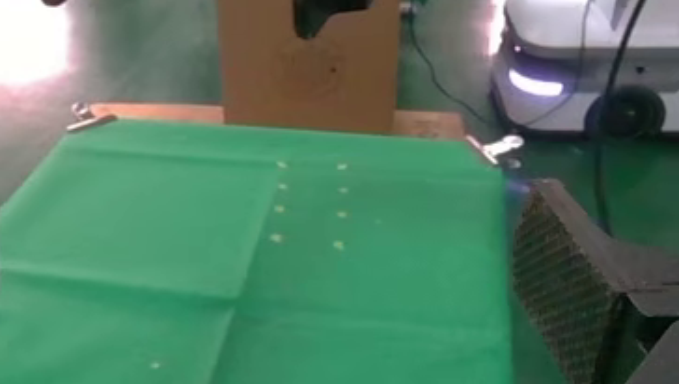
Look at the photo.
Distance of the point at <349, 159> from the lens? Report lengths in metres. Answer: 1.120
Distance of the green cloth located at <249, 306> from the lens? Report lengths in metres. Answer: 0.853
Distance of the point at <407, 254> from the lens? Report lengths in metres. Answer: 0.956
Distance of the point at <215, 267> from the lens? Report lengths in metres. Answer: 0.902
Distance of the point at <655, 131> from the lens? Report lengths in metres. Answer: 2.607
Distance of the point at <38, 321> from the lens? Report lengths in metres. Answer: 0.800
